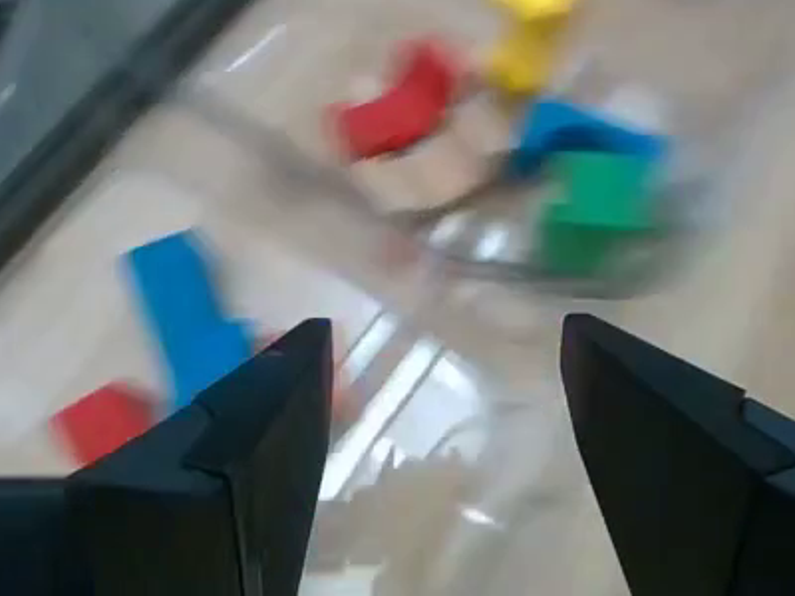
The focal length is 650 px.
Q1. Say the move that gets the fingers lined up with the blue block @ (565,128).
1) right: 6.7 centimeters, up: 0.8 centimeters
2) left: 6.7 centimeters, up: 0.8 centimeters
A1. 1

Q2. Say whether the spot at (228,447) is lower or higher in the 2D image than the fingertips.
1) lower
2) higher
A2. 1

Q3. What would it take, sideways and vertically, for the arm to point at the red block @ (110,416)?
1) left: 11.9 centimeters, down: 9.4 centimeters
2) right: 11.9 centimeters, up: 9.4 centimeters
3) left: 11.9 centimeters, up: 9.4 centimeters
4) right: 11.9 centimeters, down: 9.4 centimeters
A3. 1

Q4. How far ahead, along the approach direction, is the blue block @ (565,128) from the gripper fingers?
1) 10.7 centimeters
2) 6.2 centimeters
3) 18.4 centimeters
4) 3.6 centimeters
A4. 3

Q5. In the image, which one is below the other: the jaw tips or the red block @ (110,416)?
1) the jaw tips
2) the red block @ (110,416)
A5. 2

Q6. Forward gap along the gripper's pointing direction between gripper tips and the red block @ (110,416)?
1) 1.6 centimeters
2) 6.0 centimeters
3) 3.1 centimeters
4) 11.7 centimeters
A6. 4

